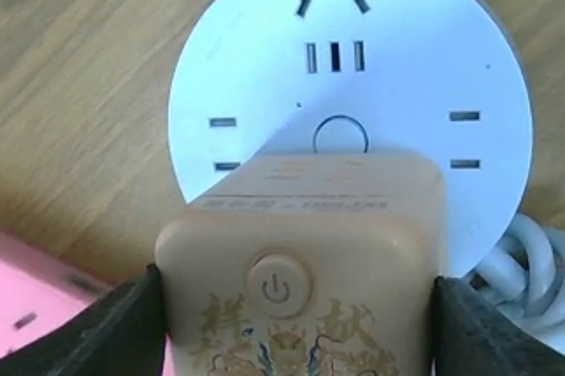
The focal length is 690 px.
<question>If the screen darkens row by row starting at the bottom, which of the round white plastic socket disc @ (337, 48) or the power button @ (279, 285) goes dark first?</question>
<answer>the power button</answer>
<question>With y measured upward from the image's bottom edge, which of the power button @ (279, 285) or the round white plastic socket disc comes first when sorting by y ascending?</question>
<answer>the power button</answer>
